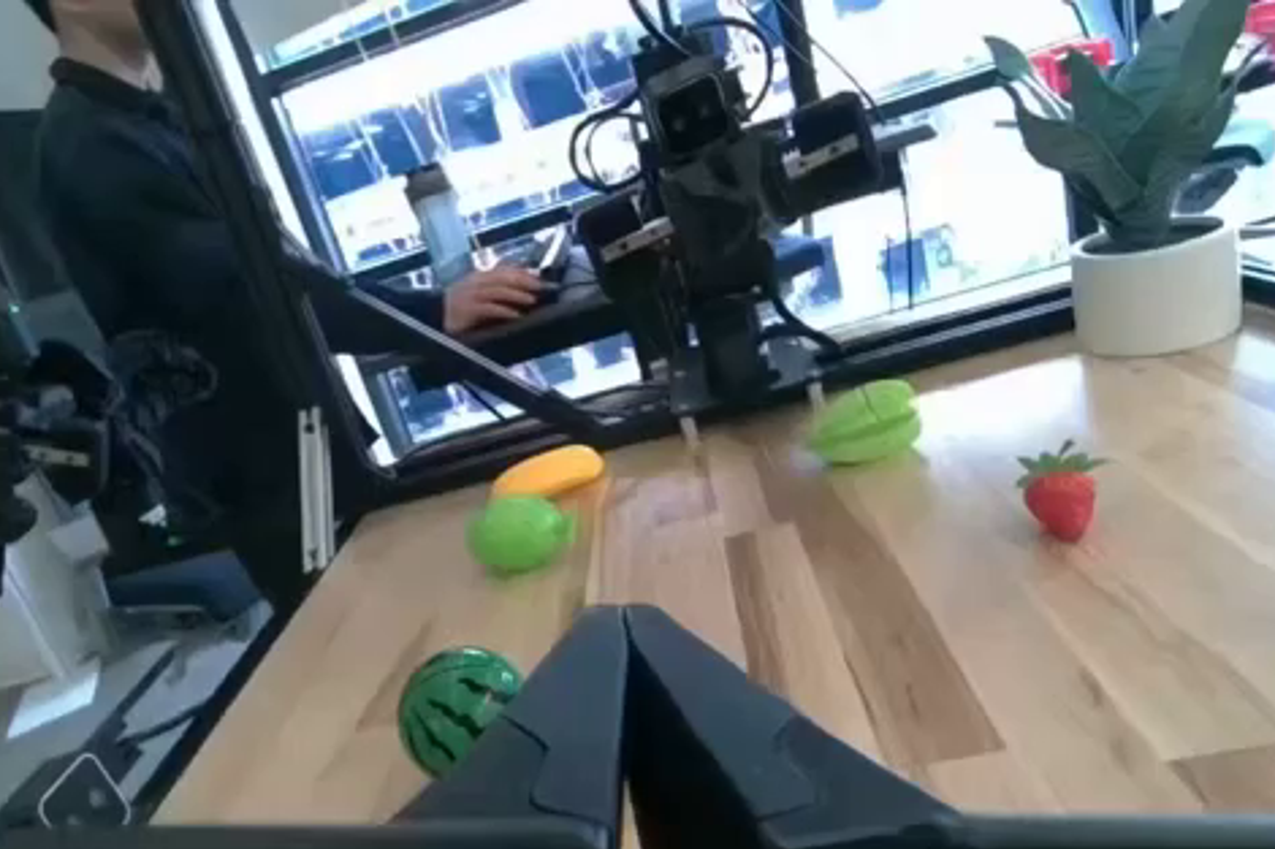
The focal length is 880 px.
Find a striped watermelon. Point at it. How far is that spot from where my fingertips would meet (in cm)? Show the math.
Where the fingertips would meet: at (622, 641), depth ≈ 10.9 cm
Striped watermelon: at (459, 690), depth ≈ 37.6 cm
Ahead = object depth - fingertip depth = 37.6 - 10.9 = 26.7 cm
Right of the fingertips ≈ -4.3 cm
Down from the fingertips ≈ 6.6 cm
Distance = sqrt(ahead^2 + right^2 + down^2) = sqrt(26.7^2 + (-4.3)^2 + 6.6^2) = 27.8 cm
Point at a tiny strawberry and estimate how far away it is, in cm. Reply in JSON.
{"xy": [1056, 486], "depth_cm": 43.2}
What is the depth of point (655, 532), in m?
0.566
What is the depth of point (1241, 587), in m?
0.364
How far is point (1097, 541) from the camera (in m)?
0.422
